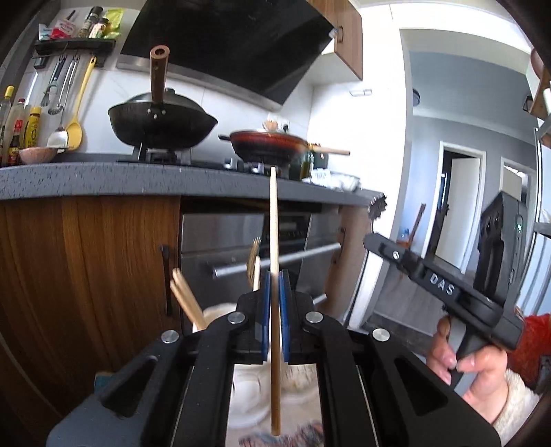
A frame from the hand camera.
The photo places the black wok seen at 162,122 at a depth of 42.4 cm.
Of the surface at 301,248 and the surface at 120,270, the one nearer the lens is the surface at 120,270.
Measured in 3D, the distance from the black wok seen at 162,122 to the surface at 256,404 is 56.8 cm.
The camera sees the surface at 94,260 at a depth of 24.9 cm.
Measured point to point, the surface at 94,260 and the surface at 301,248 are 54.4 cm apart.
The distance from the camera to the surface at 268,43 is 70.8 cm.
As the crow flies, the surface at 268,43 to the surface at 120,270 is 103.8 cm.
